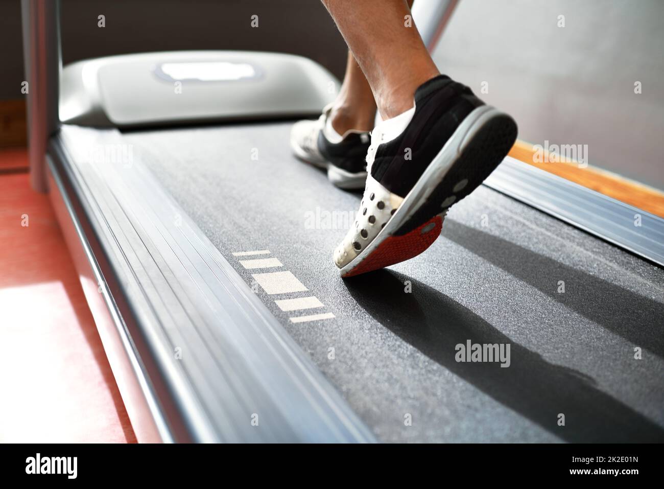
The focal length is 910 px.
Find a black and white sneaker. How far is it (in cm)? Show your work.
Pixel: (422, 172)
Edge pixels: (345, 276), (478, 99)
Size in pixels = sqrt((478 - 345)^2 + (276 - 99)^2) = 221 px
True size ≈ 26.5 cm
Depth = focal length * true size / size in pixels = 910 * 26.5 / 221 = 109.1 cm
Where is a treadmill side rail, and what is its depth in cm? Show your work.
Pixel: (193, 313)
Edge pixels: (57, 135), (294, 441)
Size in pixels = sqrt((294 - 57)^2 + (441 - 135)^2) = 387 px
True size ≈ 47.0 cm
Depth = focal length * true size / size in pixels = 910 * 47.0 / 387 = 110.5 cm
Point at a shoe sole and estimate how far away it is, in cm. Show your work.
Pixel: (440, 190)
Edge pixels: (350, 276), (506, 114)
Size in pixels = sqrt((506 - 350)^2 + (276 - 114)^2) = 225 px
True size ≈ 26.5 cm
Depth = focal length * true size / size in pixels = 910 * 26.5 / 225 = 107.2 cm
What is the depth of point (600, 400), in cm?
102.4
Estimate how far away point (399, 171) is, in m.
1.118
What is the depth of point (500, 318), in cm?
118.9
